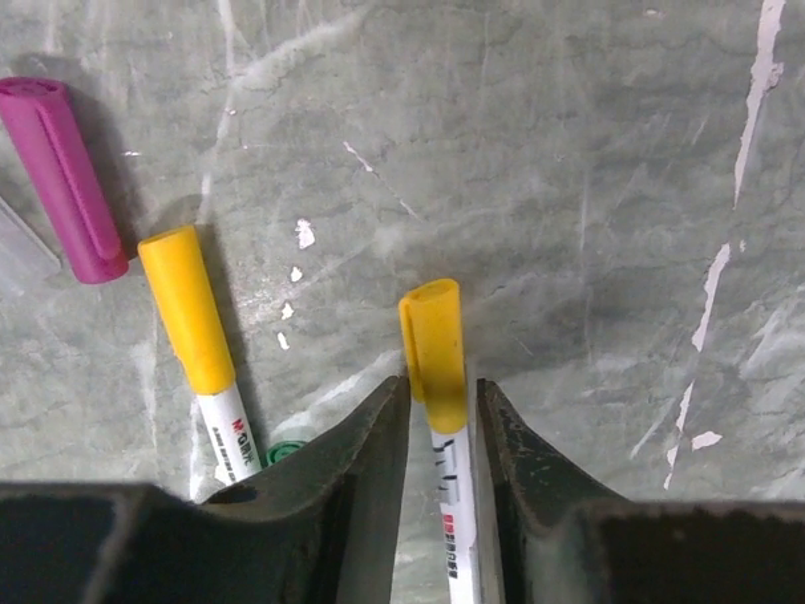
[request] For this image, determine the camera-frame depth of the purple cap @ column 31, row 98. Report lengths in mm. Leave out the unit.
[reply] 106
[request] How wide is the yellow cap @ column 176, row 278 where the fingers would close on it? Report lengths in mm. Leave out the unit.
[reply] 12
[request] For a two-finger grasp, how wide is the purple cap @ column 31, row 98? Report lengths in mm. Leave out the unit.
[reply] 13
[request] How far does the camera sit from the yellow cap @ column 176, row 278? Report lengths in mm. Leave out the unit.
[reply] 126
